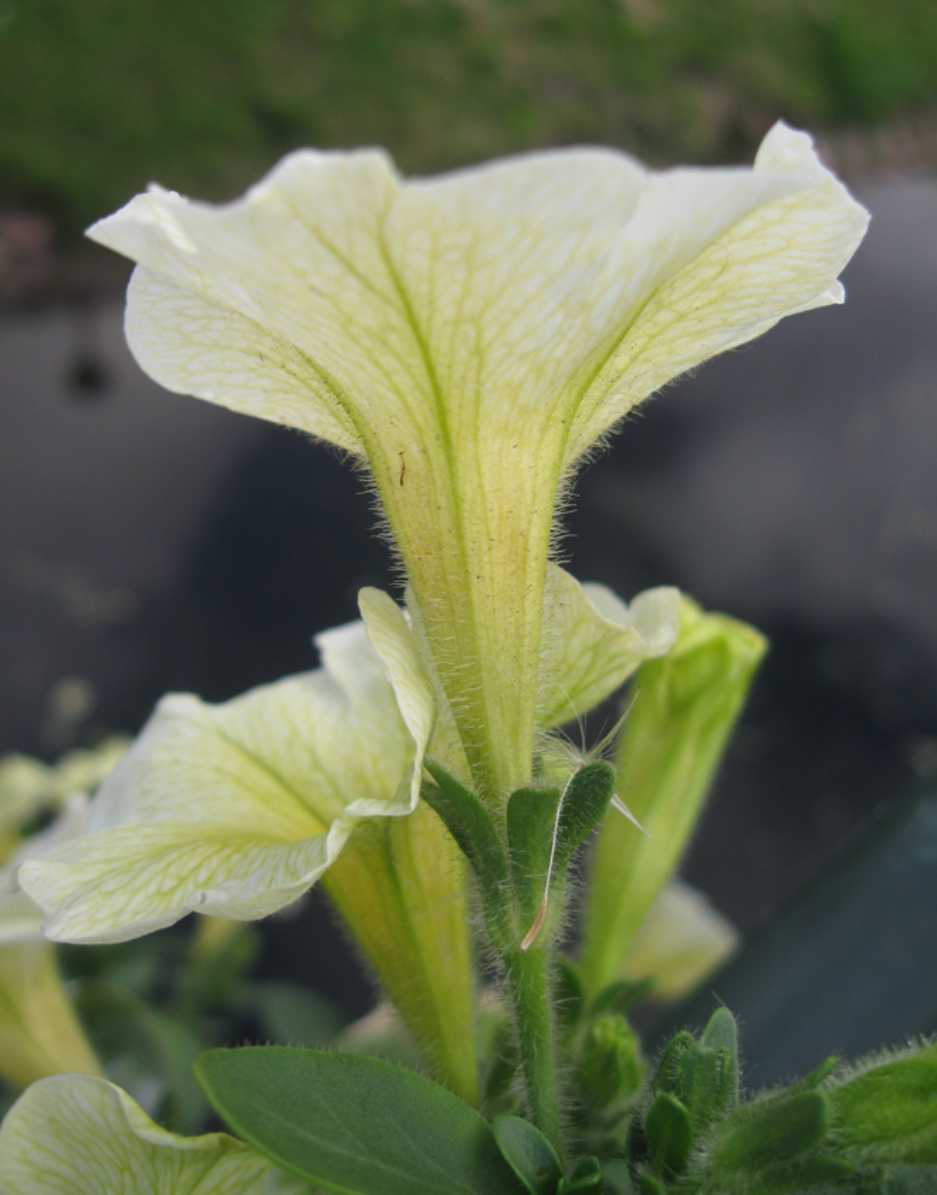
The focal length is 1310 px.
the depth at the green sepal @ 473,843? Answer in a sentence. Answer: I'd estimate 10 centimeters.
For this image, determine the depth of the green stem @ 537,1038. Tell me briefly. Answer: Roughly 10 centimeters from the viewpoint.
